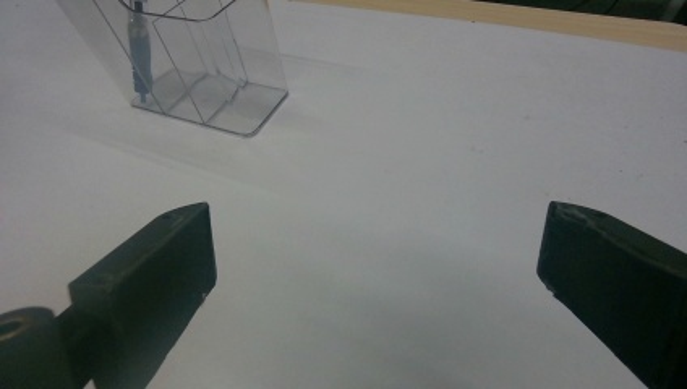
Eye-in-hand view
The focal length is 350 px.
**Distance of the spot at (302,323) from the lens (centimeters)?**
~17.2 cm.

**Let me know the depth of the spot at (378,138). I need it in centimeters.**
~24.6 cm.

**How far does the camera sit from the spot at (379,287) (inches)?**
~7.1 in.

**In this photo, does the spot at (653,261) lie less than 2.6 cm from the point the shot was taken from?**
No.

